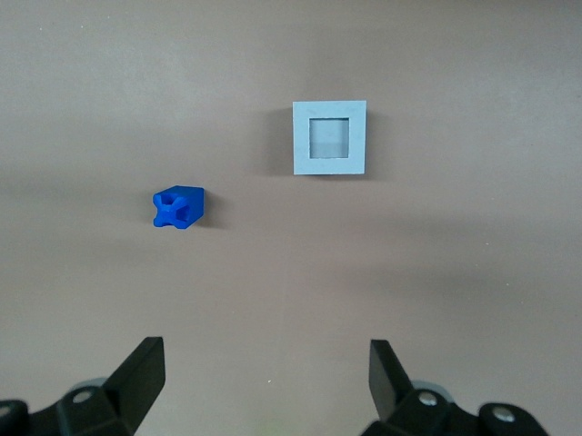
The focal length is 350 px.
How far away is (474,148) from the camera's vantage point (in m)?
0.512

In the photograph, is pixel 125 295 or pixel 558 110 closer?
pixel 558 110

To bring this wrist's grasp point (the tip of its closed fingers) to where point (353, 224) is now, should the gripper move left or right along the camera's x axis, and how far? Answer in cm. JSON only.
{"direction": "right", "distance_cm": 10.0}

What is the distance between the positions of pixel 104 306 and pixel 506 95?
0.709 meters

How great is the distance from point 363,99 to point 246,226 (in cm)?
25.7

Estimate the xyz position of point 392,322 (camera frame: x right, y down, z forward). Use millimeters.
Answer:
(161, 171, 577)

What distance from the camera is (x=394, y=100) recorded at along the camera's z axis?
0.500m

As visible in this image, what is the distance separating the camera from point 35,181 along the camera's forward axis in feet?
1.775

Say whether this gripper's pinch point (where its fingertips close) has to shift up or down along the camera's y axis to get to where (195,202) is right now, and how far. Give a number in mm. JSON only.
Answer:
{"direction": "up", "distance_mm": 77}

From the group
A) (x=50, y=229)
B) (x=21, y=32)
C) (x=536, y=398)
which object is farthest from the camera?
(x=536, y=398)

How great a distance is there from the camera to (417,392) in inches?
3.96

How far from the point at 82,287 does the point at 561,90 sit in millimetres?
794

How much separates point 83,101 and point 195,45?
0.188 m

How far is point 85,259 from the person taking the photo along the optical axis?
56.8 cm

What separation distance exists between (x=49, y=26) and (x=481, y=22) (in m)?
0.601

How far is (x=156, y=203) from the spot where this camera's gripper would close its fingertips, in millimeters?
362

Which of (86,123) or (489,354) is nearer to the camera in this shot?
(86,123)

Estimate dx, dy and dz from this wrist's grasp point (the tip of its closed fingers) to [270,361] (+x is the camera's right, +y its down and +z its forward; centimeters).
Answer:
(-3.3, 19.4, 44.6)

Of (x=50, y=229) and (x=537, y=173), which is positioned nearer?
(x=537, y=173)

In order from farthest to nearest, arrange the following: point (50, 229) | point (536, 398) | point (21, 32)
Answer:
point (536, 398) > point (50, 229) > point (21, 32)

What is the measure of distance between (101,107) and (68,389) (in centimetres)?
50.0

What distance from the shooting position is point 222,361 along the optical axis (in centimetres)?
60.4

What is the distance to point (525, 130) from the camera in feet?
1.654

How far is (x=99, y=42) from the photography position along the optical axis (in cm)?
49.3

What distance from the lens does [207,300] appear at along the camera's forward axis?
1.899ft

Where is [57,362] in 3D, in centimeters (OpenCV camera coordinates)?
(-42.0, 25.6, 61.3)

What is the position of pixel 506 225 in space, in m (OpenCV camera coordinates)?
(0.327, 0.011, 0.536)
